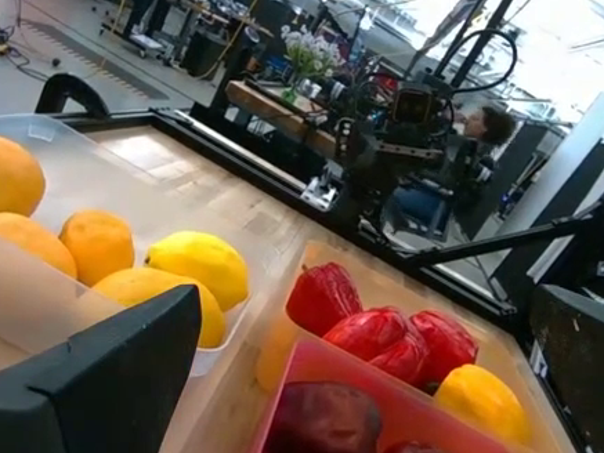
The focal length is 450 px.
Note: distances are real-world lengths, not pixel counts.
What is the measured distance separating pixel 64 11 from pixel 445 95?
567.6 centimetres

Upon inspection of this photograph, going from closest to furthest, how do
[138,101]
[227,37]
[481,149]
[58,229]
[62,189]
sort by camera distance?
[58,229] < [62,189] < [481,149] < [138,101] < [227,37]

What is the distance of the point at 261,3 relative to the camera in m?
4.97

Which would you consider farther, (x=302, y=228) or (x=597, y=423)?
(x=302, y=228)

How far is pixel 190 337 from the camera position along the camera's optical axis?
0.334ft

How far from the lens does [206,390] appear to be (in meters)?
0.32

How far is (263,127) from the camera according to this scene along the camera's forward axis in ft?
6.05

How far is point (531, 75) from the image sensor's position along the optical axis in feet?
15.08

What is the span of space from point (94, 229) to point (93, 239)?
0.033 ft

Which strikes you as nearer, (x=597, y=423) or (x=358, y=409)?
(x=597, y=423)

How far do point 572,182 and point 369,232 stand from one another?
13.536ft

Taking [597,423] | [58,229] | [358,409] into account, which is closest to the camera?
[597,423]

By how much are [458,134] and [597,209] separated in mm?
306

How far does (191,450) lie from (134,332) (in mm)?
223

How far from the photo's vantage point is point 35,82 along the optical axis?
10.515 ft

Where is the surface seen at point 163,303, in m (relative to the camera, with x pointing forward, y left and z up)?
(0.095, 0.029, -0.016)

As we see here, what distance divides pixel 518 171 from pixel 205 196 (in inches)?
191.79

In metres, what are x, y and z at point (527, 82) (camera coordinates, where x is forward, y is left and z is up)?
(4.633, -2.415, 1.548)

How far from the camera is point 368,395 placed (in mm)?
298

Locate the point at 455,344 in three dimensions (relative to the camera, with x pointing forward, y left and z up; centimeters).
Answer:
(43.0, -15.1, -11.6)

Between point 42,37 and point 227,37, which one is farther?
point 227,37

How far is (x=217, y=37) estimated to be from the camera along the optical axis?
5.20 m

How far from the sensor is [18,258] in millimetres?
255
